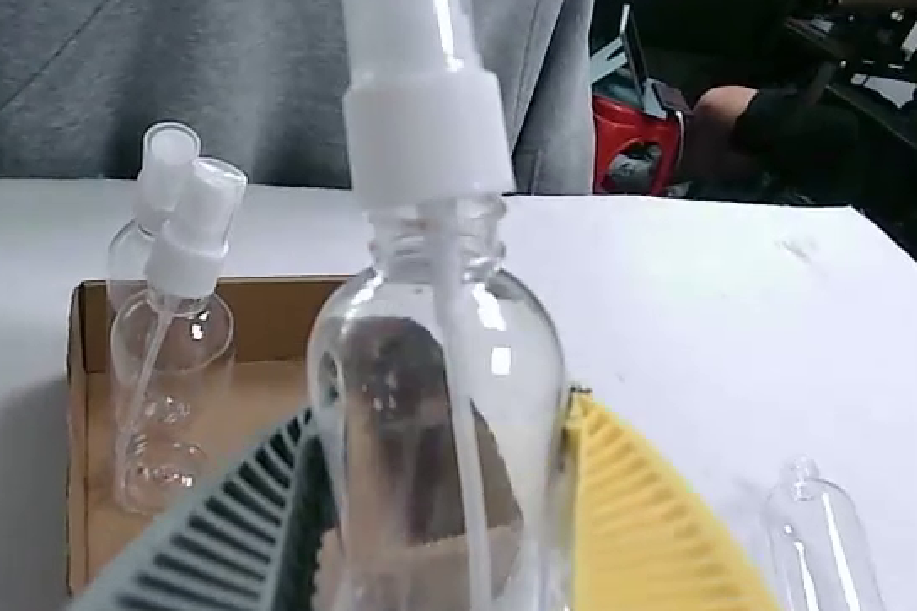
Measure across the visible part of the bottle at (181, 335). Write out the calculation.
Real span ≈ 4.5 cm
Endpoints: (112, 331), (233, 339)
Span in pixels = sqrt((233 - 112)^2 + (339 - 331)^2) = 121 px
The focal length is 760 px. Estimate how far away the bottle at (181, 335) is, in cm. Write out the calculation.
Distance = focal length * real span / span in pixels = 760 * 4.5 / 121 = 28.3 cm
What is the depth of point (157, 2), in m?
0.489
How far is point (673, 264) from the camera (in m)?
0.603
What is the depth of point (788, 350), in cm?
55.0
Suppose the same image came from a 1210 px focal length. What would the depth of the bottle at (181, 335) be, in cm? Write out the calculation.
Distance = focal length * real span / span in pixels = 1210 * 4.5 / 121 = 45.0 cm
